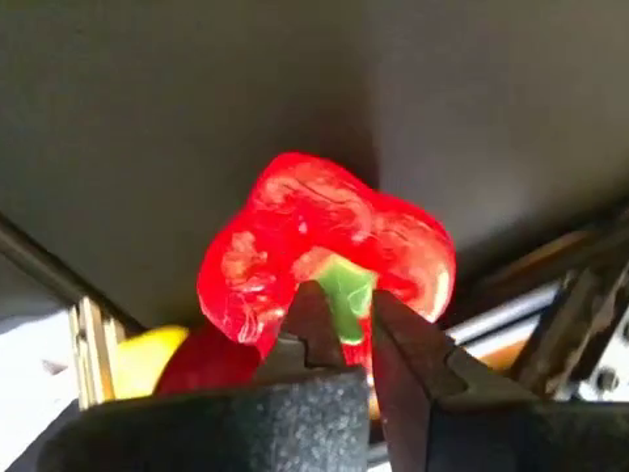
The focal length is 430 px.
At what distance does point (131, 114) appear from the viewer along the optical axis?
0.174 meters

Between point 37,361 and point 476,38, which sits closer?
point 476,38

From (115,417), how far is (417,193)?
5.82 inches

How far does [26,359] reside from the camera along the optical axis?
274mm

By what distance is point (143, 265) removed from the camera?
0.217m

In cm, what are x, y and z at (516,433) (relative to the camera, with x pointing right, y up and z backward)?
(1.8, -1.7, -3.6)

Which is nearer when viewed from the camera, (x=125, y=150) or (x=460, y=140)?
(x=460, y=140)

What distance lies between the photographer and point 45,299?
0.239 meters

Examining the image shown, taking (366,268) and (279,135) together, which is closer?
(366,268)

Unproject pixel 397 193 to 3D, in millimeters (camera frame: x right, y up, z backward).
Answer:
(34, 17, -170)

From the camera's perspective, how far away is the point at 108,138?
18.2 cm

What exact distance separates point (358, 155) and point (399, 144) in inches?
0.63

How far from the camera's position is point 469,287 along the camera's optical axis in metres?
0.184

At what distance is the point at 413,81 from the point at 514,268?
8.8 centimetres

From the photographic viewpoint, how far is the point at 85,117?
17.8cm

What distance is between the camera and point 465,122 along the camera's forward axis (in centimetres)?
15.0

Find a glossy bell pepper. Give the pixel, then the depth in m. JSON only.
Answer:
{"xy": [313, 256], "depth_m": 0.112}

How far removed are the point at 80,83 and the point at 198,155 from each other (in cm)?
5.2
